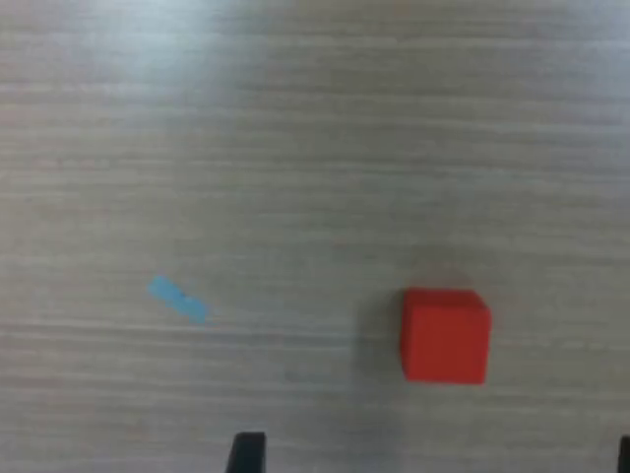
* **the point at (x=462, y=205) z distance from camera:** 0.212 m
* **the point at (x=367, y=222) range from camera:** 0.214 m
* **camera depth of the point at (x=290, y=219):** 0.215 m
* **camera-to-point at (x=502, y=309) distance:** 0.218 m
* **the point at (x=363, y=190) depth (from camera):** 0.212 m
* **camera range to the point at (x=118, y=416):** 0.232 m
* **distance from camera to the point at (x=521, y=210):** 0.211 m
